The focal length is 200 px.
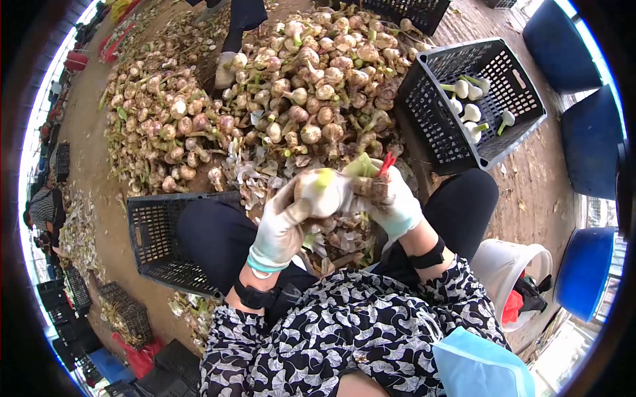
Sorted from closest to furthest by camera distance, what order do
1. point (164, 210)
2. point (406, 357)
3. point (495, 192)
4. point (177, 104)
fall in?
point (406, 357), point (495, 192), point (177, 104), point (164, 210)

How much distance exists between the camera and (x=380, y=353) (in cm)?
16.1

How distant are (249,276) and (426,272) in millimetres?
272

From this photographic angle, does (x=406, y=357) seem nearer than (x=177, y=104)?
Yes

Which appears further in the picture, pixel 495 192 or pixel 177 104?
pixel 177 104

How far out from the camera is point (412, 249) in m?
0.281

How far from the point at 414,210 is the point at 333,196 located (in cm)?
11.4

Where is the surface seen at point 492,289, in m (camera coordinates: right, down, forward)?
(0.438, 0.254, 0.333)

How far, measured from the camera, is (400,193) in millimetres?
253

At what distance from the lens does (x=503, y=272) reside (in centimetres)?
33.2

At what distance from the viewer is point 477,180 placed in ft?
1.005

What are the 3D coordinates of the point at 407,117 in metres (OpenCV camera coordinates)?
(0.261, -0.222, 0.552)

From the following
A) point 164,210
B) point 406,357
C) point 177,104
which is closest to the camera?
point 406,357

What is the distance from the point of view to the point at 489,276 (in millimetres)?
366

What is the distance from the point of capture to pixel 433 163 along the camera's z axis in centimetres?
54.4

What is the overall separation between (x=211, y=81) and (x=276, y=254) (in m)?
0.828

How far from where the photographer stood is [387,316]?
0.214 meters

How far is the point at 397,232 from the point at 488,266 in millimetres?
406

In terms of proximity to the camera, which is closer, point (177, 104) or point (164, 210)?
point (177, 104)

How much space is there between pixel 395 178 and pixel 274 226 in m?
0.172

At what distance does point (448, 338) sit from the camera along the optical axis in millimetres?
118

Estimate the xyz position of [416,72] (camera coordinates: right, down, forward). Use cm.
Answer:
(22.3, -27.7, 37.9)

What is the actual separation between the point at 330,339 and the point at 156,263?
82.9 cm
